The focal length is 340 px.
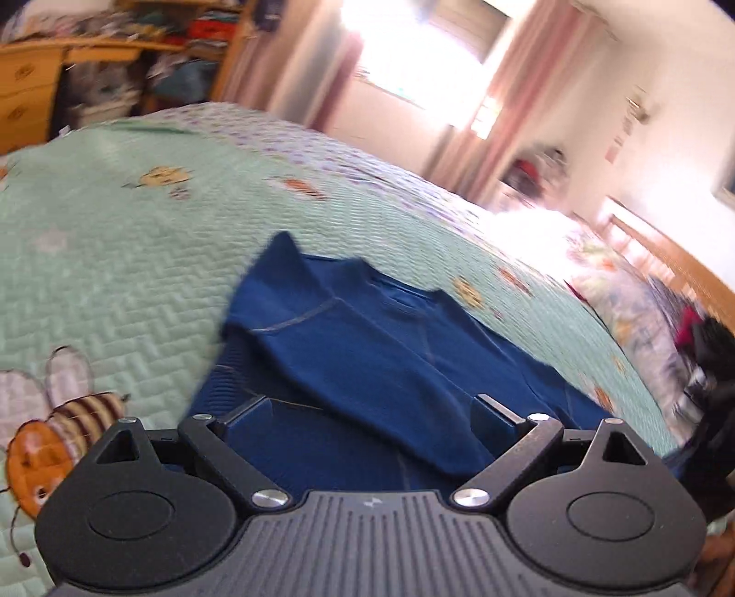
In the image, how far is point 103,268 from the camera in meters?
0.265

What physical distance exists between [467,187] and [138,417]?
2.592 meters

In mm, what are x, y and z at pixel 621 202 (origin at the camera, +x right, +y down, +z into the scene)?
(1604, -742, 1692)

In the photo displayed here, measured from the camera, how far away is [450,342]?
0.442 meters

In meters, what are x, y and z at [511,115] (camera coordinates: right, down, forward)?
(1.028, -1.492, 2.070)

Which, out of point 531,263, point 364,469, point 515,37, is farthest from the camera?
point 515,37

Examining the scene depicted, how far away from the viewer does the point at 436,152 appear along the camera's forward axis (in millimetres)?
2342

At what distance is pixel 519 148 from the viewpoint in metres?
2.230

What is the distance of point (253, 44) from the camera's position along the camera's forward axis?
5.134 ft

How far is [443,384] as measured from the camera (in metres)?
0.363

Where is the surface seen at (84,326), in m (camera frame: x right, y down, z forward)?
(-0.236, 0.008, 0.209)

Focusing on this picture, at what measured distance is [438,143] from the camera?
7.551 feet

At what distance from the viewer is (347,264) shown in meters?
0.461

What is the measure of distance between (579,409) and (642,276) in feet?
3.425

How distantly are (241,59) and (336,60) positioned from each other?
62.0 cm

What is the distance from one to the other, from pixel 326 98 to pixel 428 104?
79.9 centimetres

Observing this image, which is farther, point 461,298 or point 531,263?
point 531,263

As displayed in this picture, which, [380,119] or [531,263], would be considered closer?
[531,263]

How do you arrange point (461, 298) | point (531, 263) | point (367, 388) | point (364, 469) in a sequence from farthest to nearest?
point (531, 263)
point (461, 298)
point (367, 388)
point (364, 469)

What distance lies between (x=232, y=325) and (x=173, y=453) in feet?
0.674

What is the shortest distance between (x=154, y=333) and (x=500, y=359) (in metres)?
0.428

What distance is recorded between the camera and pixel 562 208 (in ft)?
7.264

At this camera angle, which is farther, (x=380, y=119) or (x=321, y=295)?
(x=380, y=119)
